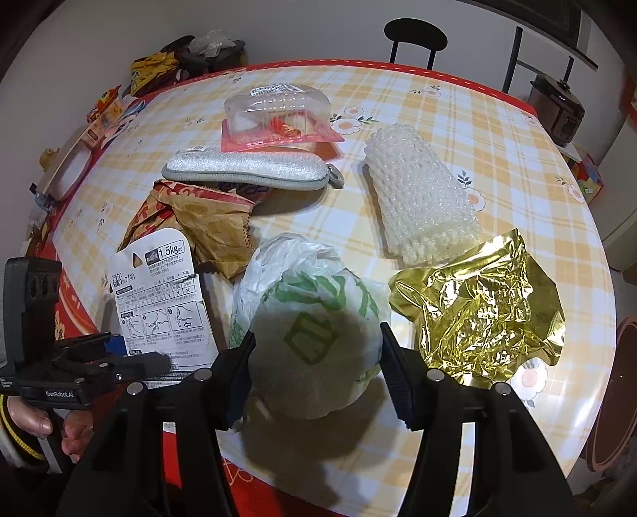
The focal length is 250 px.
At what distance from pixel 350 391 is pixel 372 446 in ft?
0.301

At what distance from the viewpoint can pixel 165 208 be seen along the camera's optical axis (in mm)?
169

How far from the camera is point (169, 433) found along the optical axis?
0.165m

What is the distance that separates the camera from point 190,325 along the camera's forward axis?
15.7 centimetres

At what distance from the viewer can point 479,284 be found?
6.33 inches

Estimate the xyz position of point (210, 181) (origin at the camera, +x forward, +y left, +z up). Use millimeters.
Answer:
(183, 90, 70)

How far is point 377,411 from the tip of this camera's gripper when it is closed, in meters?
0.087

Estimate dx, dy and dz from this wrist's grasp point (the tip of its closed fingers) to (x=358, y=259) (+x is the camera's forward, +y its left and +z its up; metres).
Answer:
(0.072, -0.033, 0.040)

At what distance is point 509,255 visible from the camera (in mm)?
155

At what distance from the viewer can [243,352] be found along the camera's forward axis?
89mm

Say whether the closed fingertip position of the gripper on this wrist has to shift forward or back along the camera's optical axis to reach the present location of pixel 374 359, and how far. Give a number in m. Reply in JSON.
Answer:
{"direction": "back", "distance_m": 0.028}

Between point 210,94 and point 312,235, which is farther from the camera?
point 210,94

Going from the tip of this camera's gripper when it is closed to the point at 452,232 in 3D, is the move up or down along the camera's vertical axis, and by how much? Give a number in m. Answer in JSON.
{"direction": "up", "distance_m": 0.059}

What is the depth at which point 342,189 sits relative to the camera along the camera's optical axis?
233mm

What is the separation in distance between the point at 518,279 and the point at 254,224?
0.245 meters

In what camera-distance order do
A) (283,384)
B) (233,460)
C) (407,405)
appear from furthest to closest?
(233,460)
(283,384)
(407,405)

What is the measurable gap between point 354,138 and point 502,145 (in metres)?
0.205

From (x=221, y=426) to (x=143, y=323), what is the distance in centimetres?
15.1

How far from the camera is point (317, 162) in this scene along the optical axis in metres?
0.210

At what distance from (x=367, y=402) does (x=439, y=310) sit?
0.282ft

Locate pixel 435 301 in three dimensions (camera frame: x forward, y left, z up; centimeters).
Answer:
(16.4, -8.7, -2.7)

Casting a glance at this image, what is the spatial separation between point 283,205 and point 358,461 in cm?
23.8

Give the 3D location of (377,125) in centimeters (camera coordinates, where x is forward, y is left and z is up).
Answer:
(26.8, -7.7, 17.7)

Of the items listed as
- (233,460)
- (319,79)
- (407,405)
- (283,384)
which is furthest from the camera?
(319,79)

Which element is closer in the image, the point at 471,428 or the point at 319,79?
the point at 471,428

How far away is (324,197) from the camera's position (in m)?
0.233
